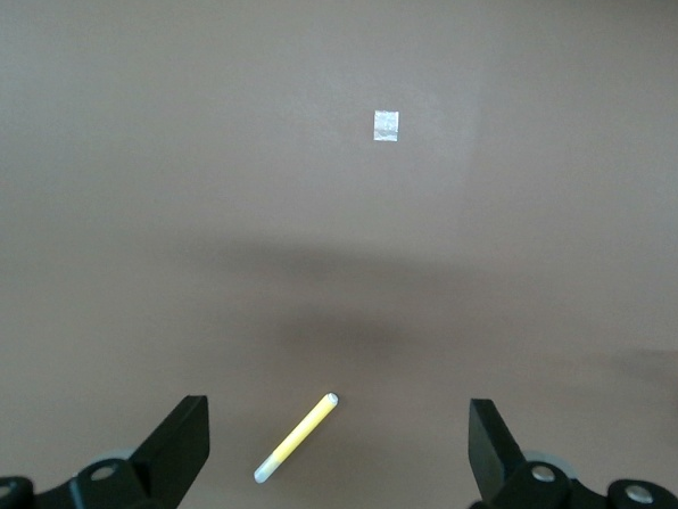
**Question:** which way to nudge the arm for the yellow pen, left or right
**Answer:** left

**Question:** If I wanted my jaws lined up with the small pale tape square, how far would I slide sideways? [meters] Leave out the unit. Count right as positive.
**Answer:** +0.030

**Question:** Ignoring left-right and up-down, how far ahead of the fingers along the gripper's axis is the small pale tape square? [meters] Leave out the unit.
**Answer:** 0.299

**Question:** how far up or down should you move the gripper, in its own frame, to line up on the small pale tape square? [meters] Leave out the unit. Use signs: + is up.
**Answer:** +0.153

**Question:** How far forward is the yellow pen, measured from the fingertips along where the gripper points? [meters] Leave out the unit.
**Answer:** 0.305

